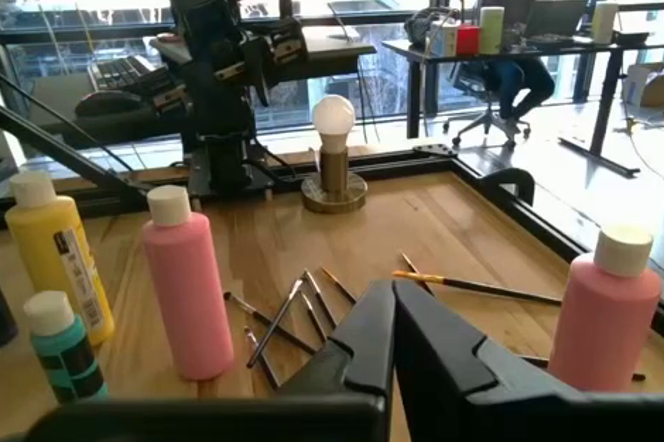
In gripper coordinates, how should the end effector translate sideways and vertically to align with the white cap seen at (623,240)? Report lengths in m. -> right: 0.135m, then down: 0.044m
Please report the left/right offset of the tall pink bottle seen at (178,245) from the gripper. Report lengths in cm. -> left: 13.5cm
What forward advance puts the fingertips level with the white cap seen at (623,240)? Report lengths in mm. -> about 133mm
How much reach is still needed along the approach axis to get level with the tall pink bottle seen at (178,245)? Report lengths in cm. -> about 19.7cm
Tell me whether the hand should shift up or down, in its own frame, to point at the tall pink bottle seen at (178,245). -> down
